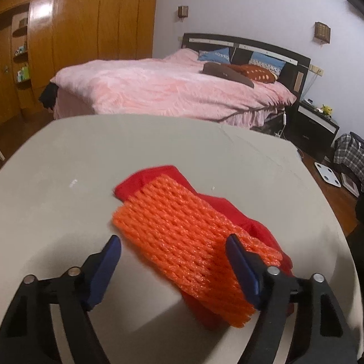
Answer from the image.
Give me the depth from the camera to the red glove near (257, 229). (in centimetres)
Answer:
14.6 cm
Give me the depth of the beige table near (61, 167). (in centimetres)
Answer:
19.3 cm
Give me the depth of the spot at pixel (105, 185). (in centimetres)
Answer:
17.9 cm
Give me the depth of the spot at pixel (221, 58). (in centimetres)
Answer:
170.3 cm
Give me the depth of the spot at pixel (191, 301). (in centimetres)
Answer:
10.2 cm
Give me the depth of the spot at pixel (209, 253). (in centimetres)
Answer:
11.6 cm
